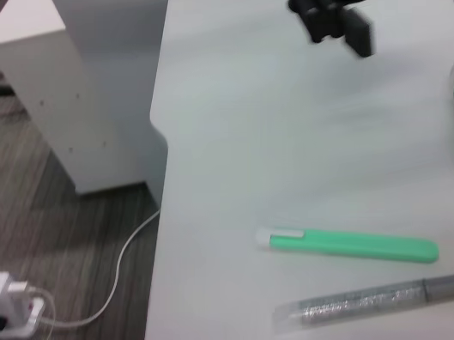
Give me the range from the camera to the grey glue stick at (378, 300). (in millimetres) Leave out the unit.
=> 328
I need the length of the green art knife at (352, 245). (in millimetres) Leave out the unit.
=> 129
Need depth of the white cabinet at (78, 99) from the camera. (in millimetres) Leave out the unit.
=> 1377
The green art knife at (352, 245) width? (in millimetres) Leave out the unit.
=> 17
